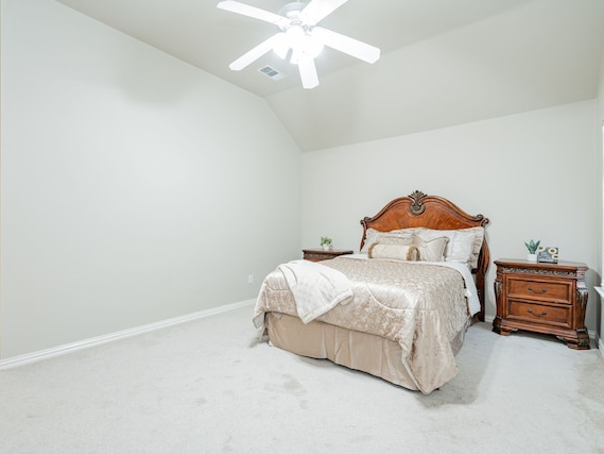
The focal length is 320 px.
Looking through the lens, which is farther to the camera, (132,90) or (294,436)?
(132,90)

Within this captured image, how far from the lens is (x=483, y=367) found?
249 cm

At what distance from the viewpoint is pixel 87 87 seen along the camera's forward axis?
3.04 metres

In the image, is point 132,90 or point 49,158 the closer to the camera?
point 49,158

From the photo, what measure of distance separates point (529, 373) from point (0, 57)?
4.75 metres

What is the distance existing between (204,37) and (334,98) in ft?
5.88

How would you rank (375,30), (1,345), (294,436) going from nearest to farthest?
(294,436) → (1,345) → (375,30)

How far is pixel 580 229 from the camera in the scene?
325 cm

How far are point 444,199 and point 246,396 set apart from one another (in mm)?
3239

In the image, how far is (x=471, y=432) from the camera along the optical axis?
5.63 feet

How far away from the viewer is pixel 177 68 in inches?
148

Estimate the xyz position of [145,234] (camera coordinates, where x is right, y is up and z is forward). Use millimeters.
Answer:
(-1668, -81, 3489)

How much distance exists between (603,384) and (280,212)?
4.04m

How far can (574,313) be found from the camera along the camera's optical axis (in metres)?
2.86

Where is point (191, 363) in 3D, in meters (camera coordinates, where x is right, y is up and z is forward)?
(-0.90, -1.11, 2.65)

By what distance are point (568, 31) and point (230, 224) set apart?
4.03m

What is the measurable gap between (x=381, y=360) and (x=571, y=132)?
314 centimetres

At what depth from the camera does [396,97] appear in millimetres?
3987

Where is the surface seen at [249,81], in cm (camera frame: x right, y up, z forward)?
(-68, 192, 427)

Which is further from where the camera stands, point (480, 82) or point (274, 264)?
point (274, 264)

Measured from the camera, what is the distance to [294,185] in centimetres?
540

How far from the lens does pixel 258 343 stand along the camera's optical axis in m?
3.06

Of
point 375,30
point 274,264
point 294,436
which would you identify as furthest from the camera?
point 274,264
